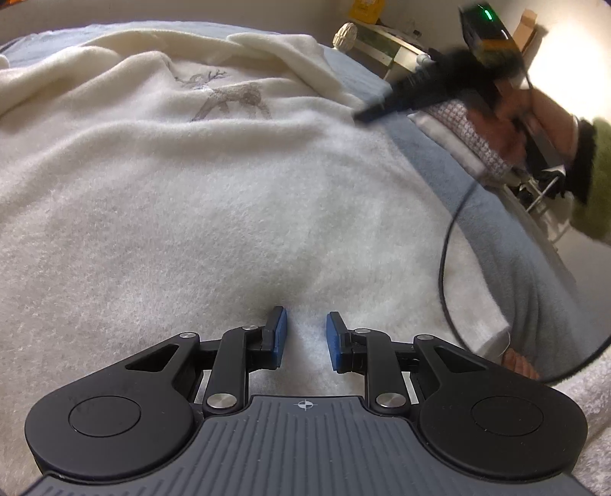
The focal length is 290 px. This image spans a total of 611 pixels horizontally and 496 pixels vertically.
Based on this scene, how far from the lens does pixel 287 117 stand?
289 mm

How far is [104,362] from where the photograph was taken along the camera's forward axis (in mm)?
100

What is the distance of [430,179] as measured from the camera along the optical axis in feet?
1.178

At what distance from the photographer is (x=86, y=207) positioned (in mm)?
138

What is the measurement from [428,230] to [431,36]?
187.5cm

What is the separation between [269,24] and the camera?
121.7 cm

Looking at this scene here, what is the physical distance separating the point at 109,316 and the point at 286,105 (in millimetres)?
289

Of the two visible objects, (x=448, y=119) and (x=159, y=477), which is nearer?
(x=159, y=477)

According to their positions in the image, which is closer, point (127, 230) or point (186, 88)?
point (127, 230)

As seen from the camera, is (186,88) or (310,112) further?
(310,112)

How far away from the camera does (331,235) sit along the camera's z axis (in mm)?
204

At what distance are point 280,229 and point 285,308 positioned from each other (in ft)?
0.182

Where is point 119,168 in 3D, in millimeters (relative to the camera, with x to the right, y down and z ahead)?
(-131, -60, 164)

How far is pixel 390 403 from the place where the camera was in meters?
0.060

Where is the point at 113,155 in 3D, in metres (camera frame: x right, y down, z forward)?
(-0.142, -0.071, 0.166)

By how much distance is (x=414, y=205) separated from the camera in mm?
279

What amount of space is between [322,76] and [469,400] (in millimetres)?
415
